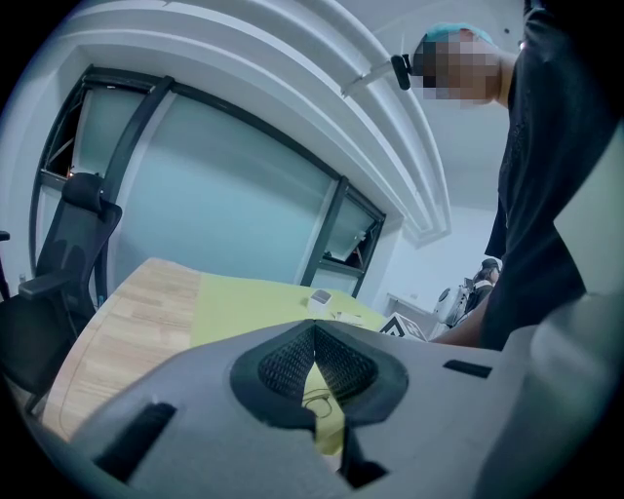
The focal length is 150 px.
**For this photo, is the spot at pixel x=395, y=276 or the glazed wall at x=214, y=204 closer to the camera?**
Between the spot at pixel x=395, y=276 and the glazed wall at x=214, y=204, the lens is nearest to the glazed wall at x=214, y=204.

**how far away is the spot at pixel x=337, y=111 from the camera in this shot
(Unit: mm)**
The z-distance from the camera to the spot at pixel x=337, y=111 is 797 millimeters.

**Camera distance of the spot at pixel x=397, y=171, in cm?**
The camera sees the spot at pixel x=397, y=171 at a depth of 122.2 centimeters.

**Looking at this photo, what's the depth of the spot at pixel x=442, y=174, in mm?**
The spot at pixel x=442, y=174 lies at roughly 959 millimeters from the camera.

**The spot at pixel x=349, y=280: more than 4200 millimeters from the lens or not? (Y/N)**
N

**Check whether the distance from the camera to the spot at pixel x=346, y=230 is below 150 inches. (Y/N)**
Y

